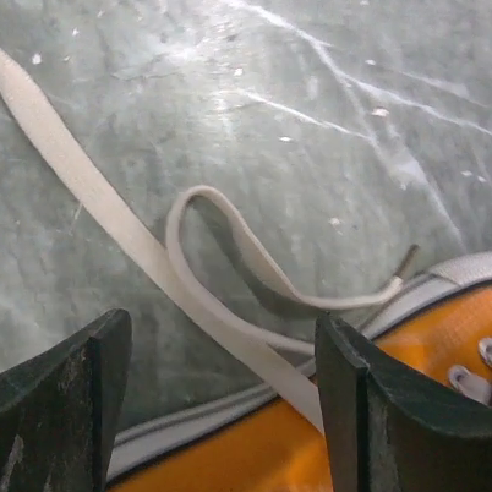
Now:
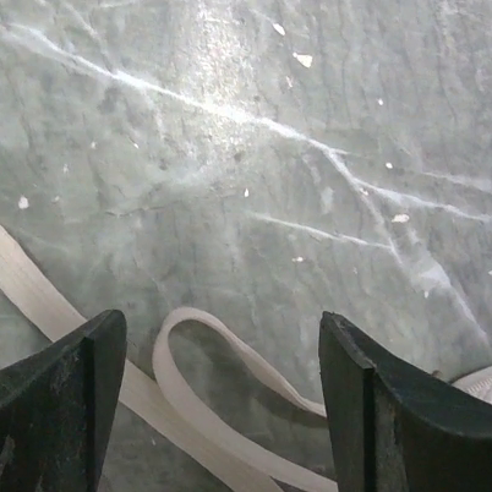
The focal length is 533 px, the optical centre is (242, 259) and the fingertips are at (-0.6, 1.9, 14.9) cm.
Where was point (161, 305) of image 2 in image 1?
[157, 165]
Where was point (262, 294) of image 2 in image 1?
[250, 167]
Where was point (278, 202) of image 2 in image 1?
[267, 84]
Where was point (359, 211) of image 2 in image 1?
[342, 101]
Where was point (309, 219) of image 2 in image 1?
[295, 103]
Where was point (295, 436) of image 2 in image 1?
[278, 304]
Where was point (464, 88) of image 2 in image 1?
out of view
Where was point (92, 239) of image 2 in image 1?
[97, 98]
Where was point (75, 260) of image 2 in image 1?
[81, 116]
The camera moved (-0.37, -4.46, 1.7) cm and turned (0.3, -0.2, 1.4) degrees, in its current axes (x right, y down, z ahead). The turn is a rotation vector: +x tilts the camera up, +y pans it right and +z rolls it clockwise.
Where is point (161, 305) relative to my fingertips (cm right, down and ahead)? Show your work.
Same point in image 1: (157, 165)
Lens distortion: small
With the camera's turn undone = (157, 165) rotated by (-0.3, 0.2, -1.4) degrees = (157, 170)
Parallax in y = 170 − 305 = -135 px
Pixels from centre = 170 − 259 = -89 px
Depth = (focal length × move down − pixels from centre × move ahead) / parallax = (533 × (-4.46) − (-89) × 1.7) / (-135) = (-2377.18 − (-151.3)) / (-135) = -2225.88 / (-135) = 16.5 cm
Right of the camera = (x − centre x) × depth / focal length = (161 − 242) × 16.5 / 533 = -2.5 cm
Down from the camera = (y − centre y) × depth / focal length = (305 − 259) × 16.5 / 533 = 1.4 cm
Offset = (right, down, depth) − fingertips = (-2.5, 1.4, 16.5) − (-0.6, 1.9, 14.9) = (-1.9, -0.5, 1.6) cm
Between the fingers? maybe
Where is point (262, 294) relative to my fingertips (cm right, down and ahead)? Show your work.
Same point in image 1: (250, 167)
Lens distortion: small
With the camera's turn undone = (250, 167) rotated by (-0.3, 0.2, -1.4) degrees = (250, 170)
Parallax in y = 170 − 294 = -124 px
Pixels from centre = 170 − 259 = -89 px
Depth = (focal length × move down − pixels from centre × move ahead) / parallax = (533 × (-4.46) − (-89) × 1.7) / (-124) = (-2377.18 − (-151.3)) / (-124) = -2225.88 / (-124) = 18.0 cm
Right of the camera = (x − centre x) × depth / focal length = (262 − 242) × 18.0 / 533 = 0.7 cm
Down from the camera = (y − centre y) × depth / focal length = (294 − 259) × 18.0 / 533 = 1.2 cm
Offset = (right, down, depth) − fingertips = (0.7, 1.2, 18.0) − (-0.6, 1.9, 14.9) = (1.3, -0.7, 3.1) cm
Between the fingers? no
